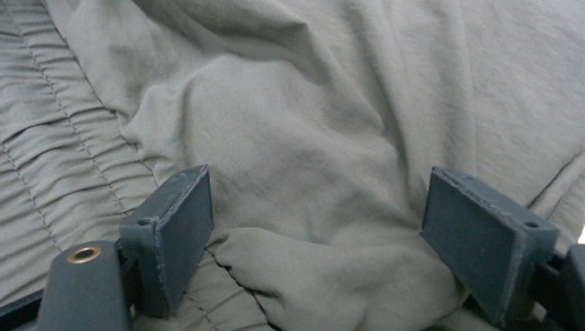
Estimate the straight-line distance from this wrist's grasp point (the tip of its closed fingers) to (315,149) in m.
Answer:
0.016

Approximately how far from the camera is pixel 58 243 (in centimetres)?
9.7

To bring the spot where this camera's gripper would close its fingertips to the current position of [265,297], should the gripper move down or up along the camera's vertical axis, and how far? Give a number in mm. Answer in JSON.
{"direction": "down", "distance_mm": 35}

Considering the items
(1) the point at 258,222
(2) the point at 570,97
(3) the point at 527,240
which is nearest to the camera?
(3) the point at 527,240

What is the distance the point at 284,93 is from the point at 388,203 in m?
0.072

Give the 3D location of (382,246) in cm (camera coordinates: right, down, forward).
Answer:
(3.2, 2.8, 10.4)

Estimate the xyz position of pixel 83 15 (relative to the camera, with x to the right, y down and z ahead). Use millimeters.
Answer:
(-122, -88, 175)

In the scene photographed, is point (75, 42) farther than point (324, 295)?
Yes

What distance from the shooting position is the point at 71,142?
127mm

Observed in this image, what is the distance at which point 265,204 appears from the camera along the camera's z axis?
117 mm

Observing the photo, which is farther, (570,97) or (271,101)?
(570,97)

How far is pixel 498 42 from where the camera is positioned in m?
0.185

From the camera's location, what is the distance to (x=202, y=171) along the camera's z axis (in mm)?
91

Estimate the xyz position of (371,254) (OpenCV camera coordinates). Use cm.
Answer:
(2.6, 2.9, 9.9)

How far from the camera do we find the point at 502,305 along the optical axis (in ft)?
0.228

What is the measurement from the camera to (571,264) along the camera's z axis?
0.058m

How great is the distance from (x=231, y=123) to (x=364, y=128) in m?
0.062

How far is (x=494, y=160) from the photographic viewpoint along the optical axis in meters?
0.137

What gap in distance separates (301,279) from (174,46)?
145mm

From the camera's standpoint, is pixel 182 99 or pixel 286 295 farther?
pixel 182 99

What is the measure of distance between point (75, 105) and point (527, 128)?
228 millimetres

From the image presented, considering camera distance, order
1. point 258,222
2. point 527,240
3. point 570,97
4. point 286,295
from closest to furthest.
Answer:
point 527,240 < point 286,295 < point 258,222 < point 570,97

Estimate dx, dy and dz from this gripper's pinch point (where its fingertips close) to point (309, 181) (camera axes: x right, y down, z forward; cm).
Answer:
(-0.2, 0.0, 0.6)

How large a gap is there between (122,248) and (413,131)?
0.387 ft

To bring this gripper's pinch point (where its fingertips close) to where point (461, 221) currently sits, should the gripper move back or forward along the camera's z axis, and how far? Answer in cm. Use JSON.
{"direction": "back", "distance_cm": 3.0}

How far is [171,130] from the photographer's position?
12.8 cm

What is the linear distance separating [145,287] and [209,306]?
1.16 inches
